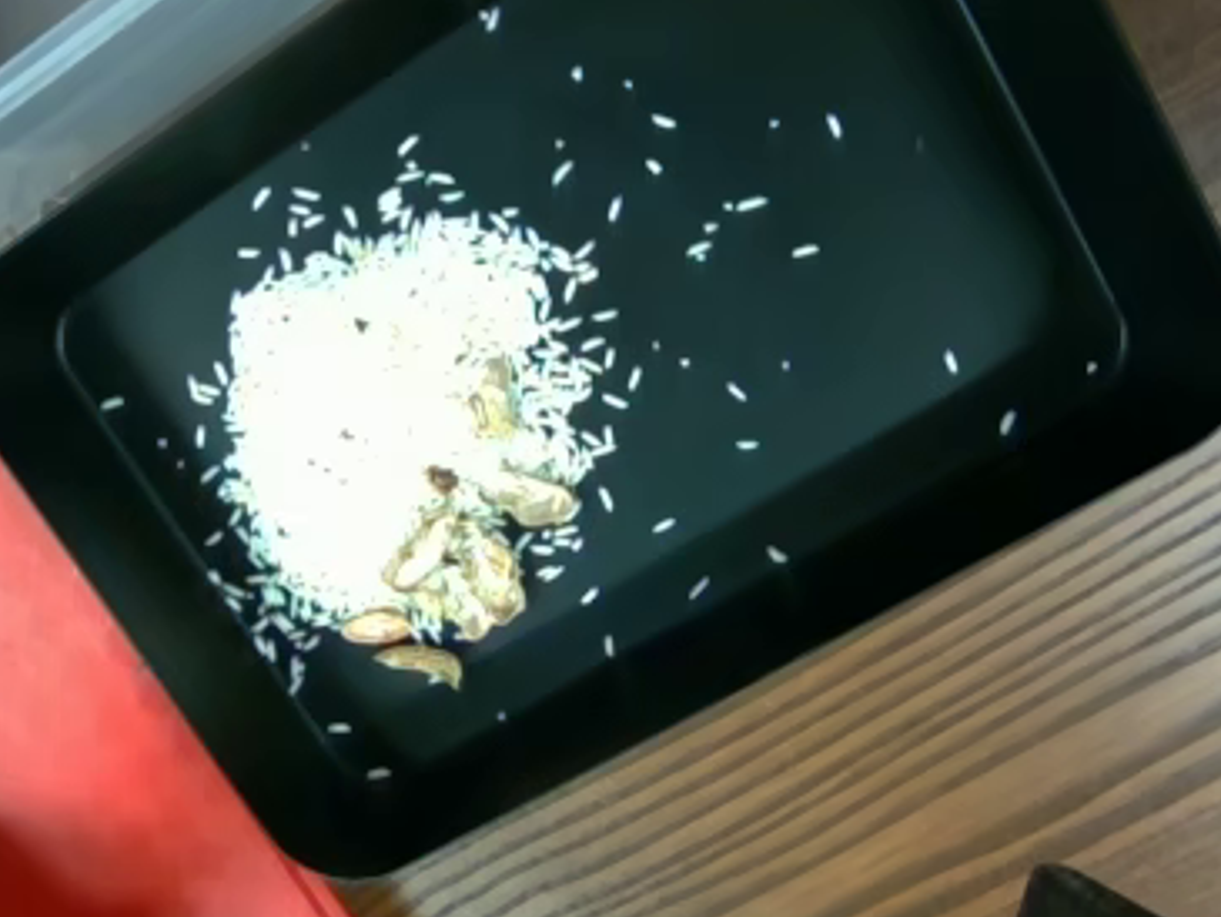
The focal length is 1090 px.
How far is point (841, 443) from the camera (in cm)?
29.0
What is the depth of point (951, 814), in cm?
31.4
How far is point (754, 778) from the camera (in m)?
0.32
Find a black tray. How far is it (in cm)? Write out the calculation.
Pixel: (1001, 205)
Opposite edges: (87, 578), (1112, 27)
Span in the image = sqrt((1112 - 87)^2 + (578 - 27)^2) = 1164 px
True span: about 27.4 cm
Distance from the camera = focal length * true span / span in the image = 1090 * 27.4 / 1164 = 25.7 cm
